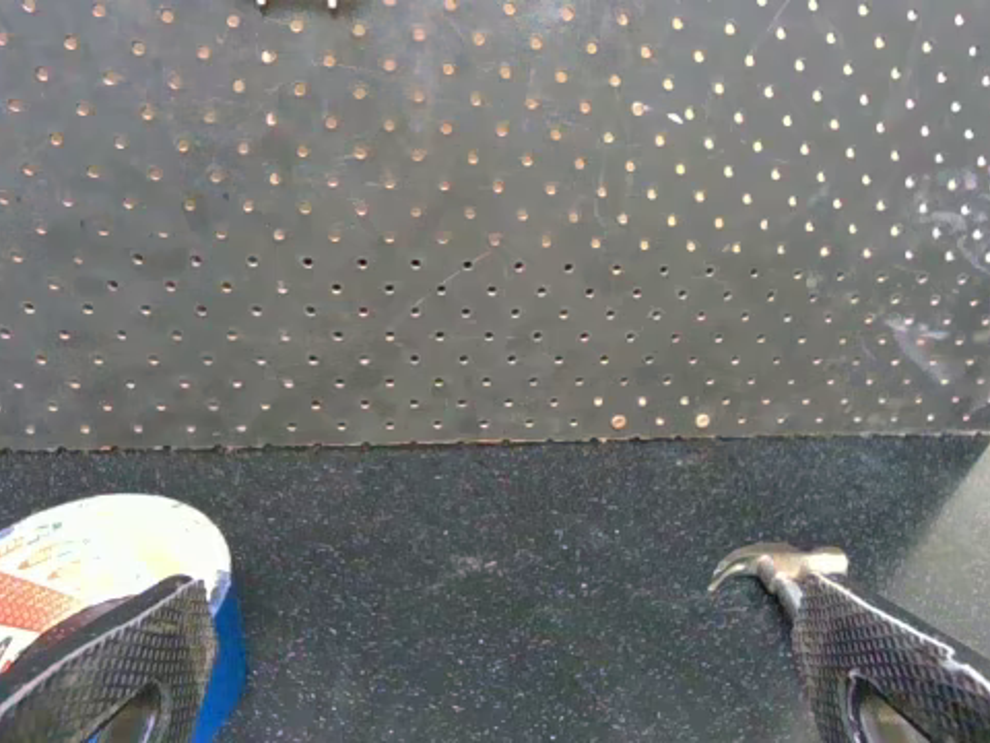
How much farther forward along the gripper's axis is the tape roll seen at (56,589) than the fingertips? Approximately 10.9 centimeters.
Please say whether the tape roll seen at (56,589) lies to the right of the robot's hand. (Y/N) N.
